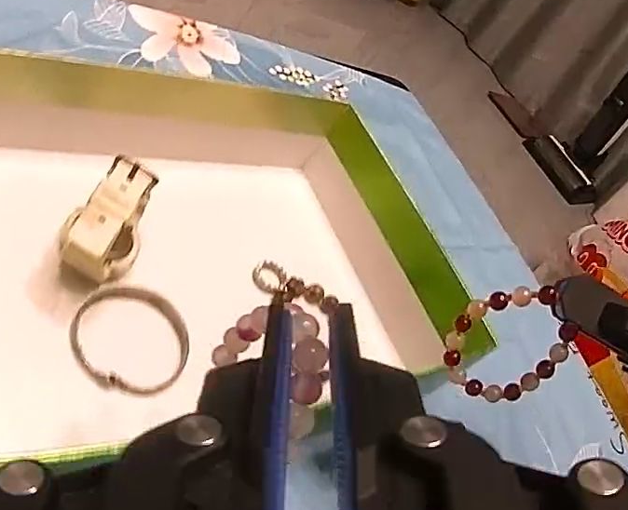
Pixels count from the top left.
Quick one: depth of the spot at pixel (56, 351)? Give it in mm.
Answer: ~251 millimeters
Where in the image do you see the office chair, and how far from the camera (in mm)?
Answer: No office chair in view, so I can't say.
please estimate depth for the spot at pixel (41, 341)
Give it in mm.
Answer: ~250 millimeters
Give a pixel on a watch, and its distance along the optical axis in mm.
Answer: (106, 226), 245 millimeters
